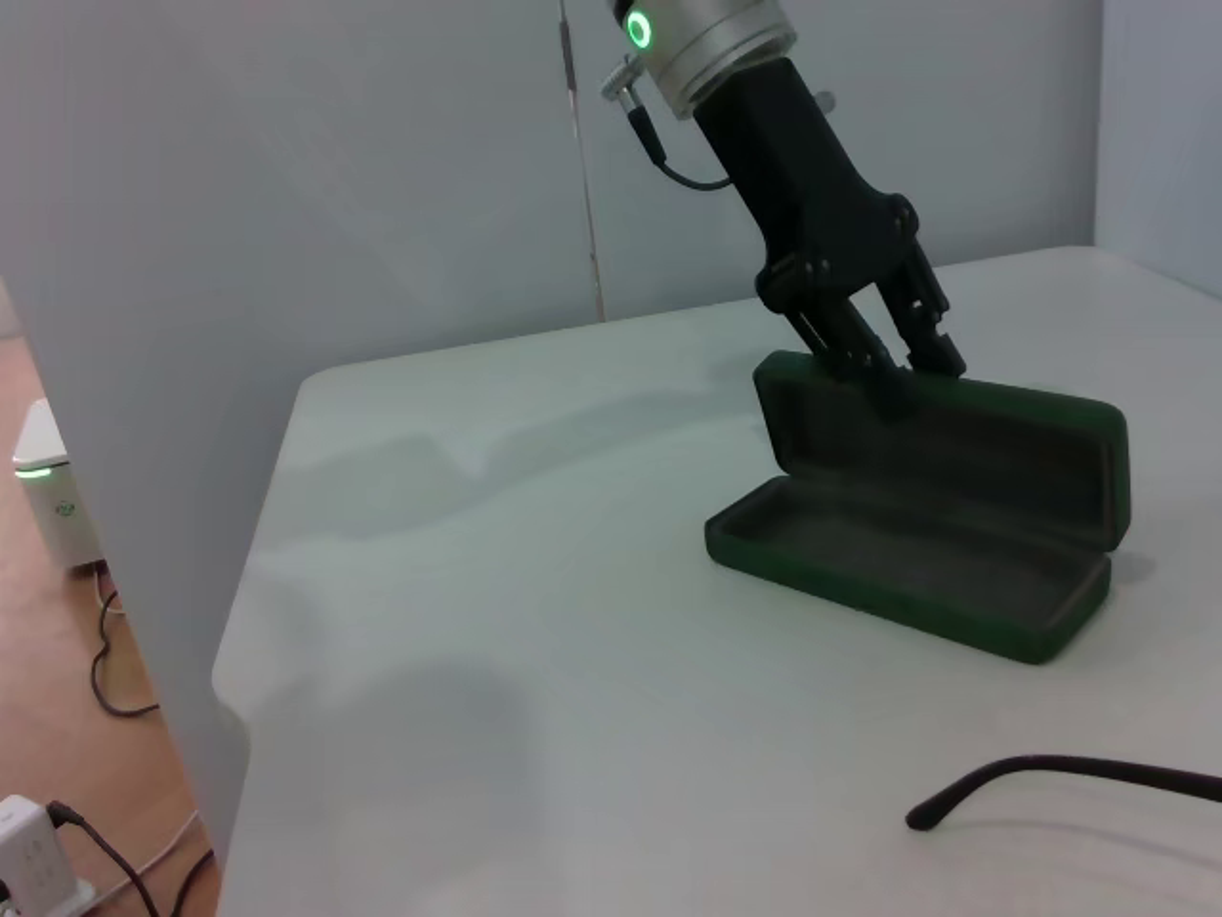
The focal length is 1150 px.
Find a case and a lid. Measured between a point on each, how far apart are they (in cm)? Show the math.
Case: at (965, 520), depth ≈ 50.3 cm
Lid: at (1024, 459), depth ≈ 47.2 cm
Offset across the image ≈ 3.0 cm
Depth offset = 50.3 − 47.2 = 3.1 cm
Distance = √(offset across the image² + depth offset²) = √(3.0² + 3.1²) = 4.3 cm
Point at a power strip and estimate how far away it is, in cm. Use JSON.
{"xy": [35, 870], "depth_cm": 130.2}
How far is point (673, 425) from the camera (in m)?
0.652
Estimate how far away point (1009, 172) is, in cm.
86.5
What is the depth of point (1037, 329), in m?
0.728
